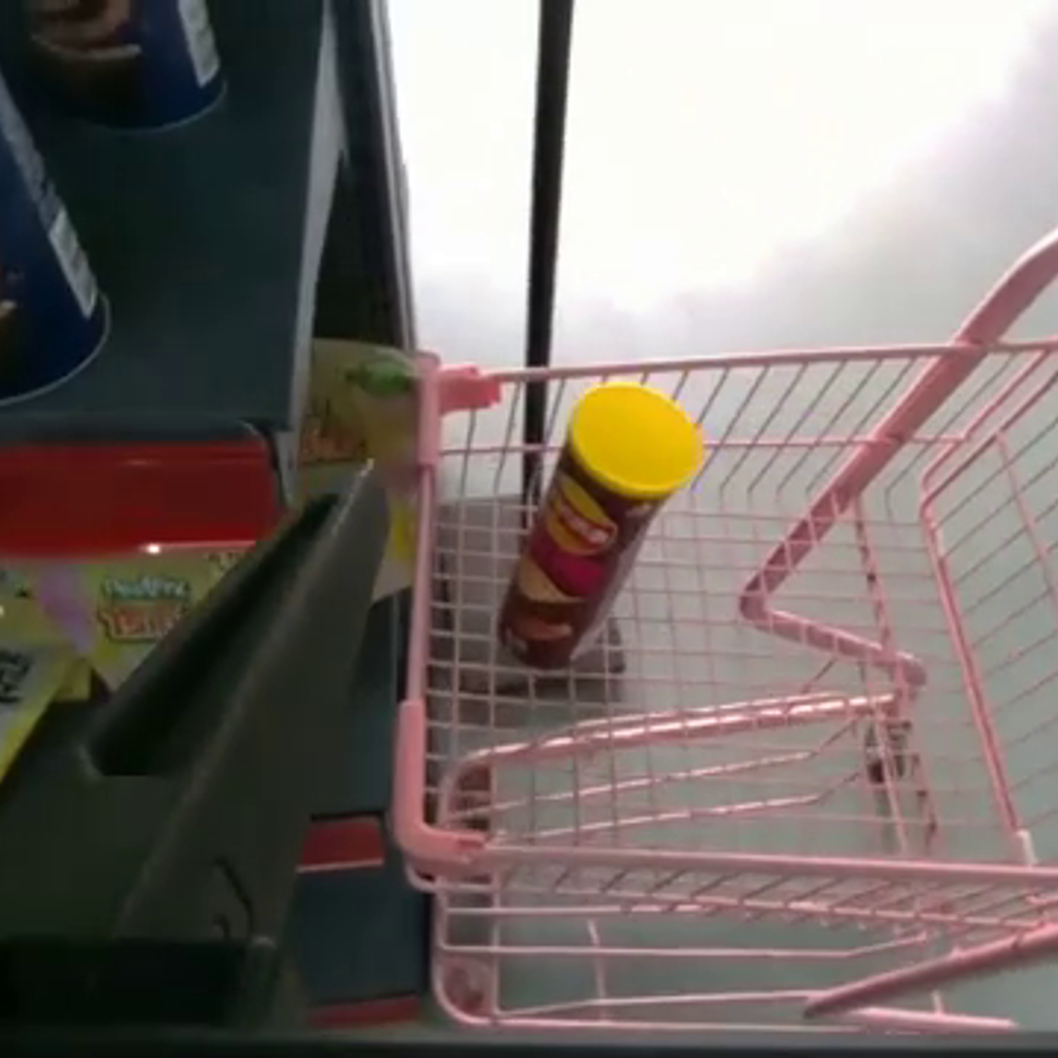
**Question:** Which way does the yellow lid at (636, 442) have to go in the picture to reach the dark can at (127, 48)? Up or down?
**Answer:** up

**Question:** In this image, would the dark can at (127, 48) be right or left of the yellow lid at (636, 442)?
**Answer:** left

**Question:** Is the yellow lid at (636, 442) narrow enough for gripper fingers that max out at 100 millimetres? Yes or no?
**Answer:** yes

